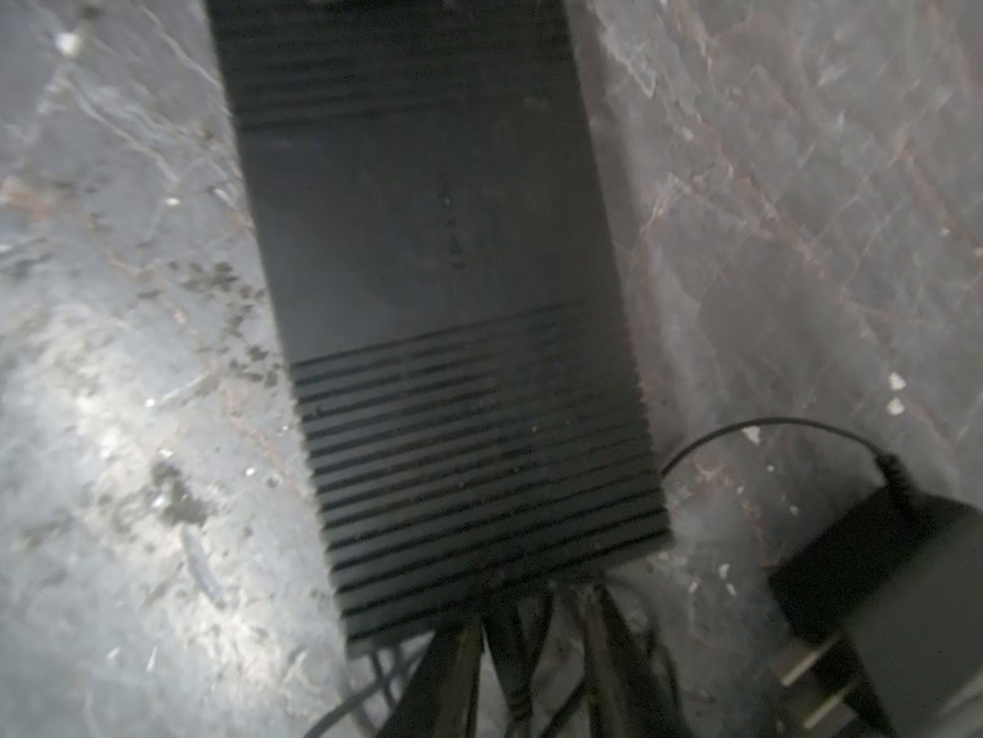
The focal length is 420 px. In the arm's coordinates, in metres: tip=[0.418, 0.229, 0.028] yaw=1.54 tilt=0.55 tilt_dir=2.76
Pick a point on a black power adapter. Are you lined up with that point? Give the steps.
Black power adapter: pixel (900, 574)
Spot straight below the gripper: (520, 577)
Gap right in the picture: about 0.090 m
Gap up in the picture: about 0.003 m
Picture right, in the arm's axes = (cos(yaw), sin(yaw)) = (cos(1.54), sin(1.54)) = (0.031, 1.000)
Picture up, in the arm's axes = (-sin(yaw), cos(yaw)) = (-1.000, 0.031)
Move = gap right * picture right + gap up * picture up = 0.090 * (0.031, 1.000) + 0.003 * (-1.000, 0.031) = (0.000, 0.090) m
New position = tip + move = (0.418, 0.229) + (0.000, 0.090) = (0.418, 0.319) m
Length of the move = sqrt(0.000^2 + 0.090^2) = 0.090 m
Lined up (within 0.02 m)? 0.090 >= 0.02, so no
